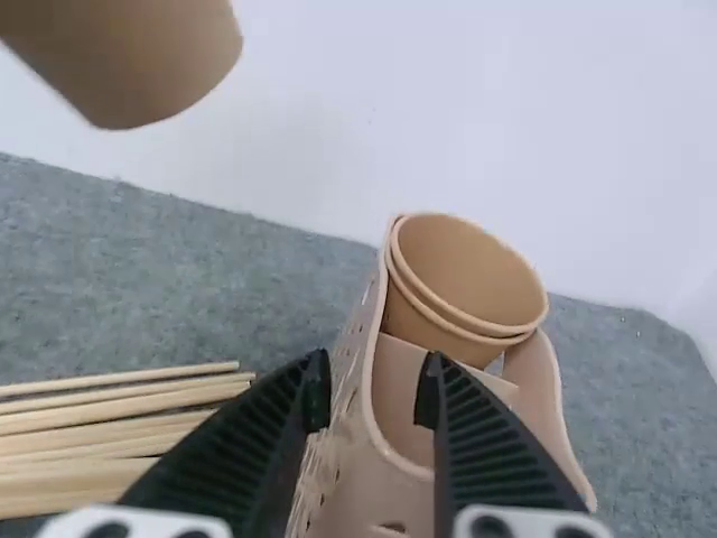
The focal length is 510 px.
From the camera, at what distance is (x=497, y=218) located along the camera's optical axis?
53.9 centimetres

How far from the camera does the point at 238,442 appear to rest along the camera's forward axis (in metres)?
0.093

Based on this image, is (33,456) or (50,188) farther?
(50,188)

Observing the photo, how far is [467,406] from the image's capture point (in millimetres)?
105

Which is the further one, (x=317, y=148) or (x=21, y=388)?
(x=317, y=148)

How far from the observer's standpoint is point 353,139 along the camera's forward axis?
1.609ft

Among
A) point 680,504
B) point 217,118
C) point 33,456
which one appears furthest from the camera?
point 217,118

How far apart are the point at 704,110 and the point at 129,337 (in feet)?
1.714

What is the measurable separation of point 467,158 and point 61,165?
0.401 m

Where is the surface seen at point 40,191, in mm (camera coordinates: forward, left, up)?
(452, 276, 64)

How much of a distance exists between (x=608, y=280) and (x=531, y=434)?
551 mm

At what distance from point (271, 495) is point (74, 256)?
0.372 meters

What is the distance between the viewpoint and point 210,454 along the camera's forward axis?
0.088 metres

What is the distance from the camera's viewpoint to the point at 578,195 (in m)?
0.521

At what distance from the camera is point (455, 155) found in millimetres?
497

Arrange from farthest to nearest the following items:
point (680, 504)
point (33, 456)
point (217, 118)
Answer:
point (217, 118) → point (680, 504) → point (33, 456)

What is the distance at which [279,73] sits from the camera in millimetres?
456

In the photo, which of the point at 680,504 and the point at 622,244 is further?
the point at 622,244

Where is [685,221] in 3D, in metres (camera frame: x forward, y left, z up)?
(0.534, -0.348, 0.044)

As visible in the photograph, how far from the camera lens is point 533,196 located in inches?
20.56

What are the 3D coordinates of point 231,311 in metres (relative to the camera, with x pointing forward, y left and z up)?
(0.399, 0.095, -0.037)

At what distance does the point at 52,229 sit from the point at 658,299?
0.634m

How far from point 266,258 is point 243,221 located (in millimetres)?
59
